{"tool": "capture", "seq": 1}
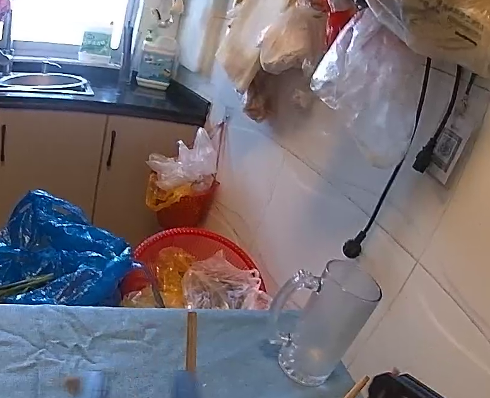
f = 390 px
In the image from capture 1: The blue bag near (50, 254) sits 0.693 m from the camera.
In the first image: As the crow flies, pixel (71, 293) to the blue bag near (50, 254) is 0.171 m.
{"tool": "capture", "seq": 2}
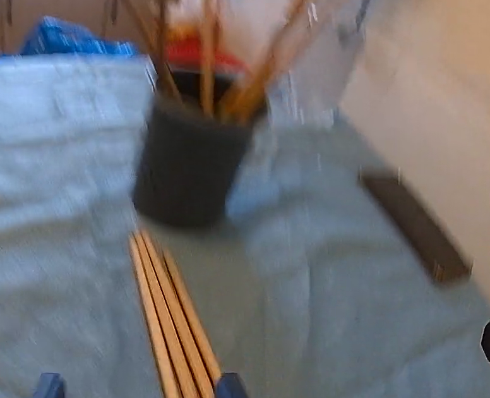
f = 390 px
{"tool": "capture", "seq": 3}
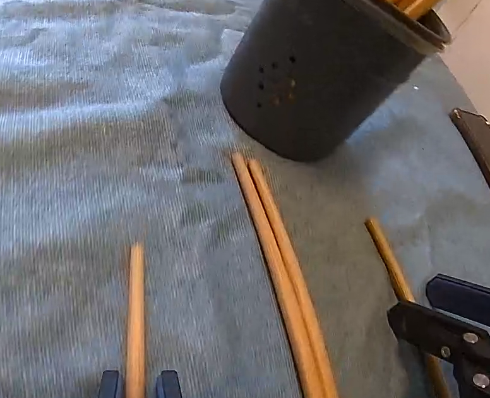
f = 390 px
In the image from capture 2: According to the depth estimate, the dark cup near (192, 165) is 0.250 m from the camera.
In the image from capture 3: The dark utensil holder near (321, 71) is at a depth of 0.159 m.
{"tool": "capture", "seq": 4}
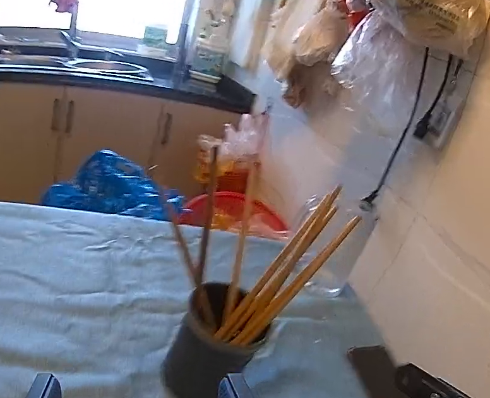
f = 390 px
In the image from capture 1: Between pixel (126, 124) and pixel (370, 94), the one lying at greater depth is pixel (126, 124).
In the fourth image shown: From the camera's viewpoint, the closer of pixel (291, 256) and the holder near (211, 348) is the holder near (211, 348).
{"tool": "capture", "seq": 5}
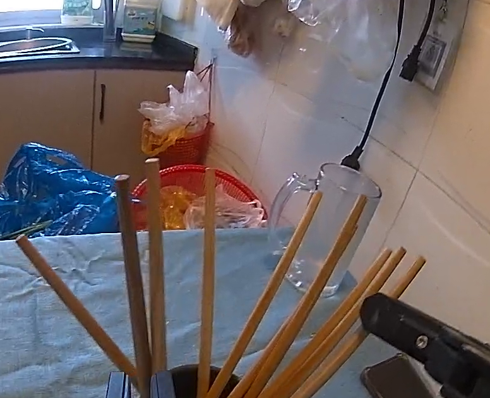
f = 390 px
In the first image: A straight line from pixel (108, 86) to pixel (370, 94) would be 1.137 m long.
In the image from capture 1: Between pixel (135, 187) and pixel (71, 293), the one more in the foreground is pixel (71, 293).
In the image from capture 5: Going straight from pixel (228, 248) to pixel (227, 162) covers 0.659 m.
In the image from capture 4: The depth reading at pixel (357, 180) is 0.904 m.
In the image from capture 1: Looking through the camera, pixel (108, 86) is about 1.444 m away.
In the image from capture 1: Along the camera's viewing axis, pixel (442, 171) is 0.562 m out.
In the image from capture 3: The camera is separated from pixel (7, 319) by 0.107 m.
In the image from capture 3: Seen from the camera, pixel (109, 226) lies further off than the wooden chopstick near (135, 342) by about 0.021 m.
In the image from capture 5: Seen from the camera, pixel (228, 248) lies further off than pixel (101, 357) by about 0.206 m.
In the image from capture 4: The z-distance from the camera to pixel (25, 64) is 1.365 m.
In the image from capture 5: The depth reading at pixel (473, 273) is 0.492 m.
